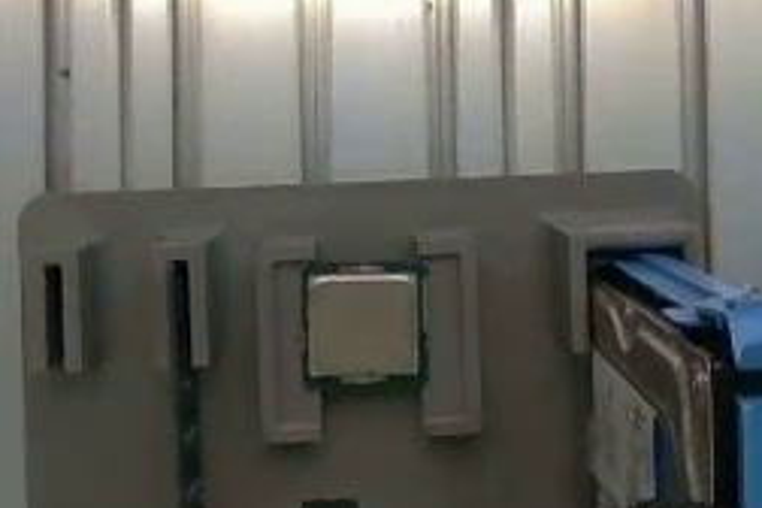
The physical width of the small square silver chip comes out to 3 centimetres.
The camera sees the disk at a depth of 22 centimetres.
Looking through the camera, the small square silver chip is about 35 centimetres away.
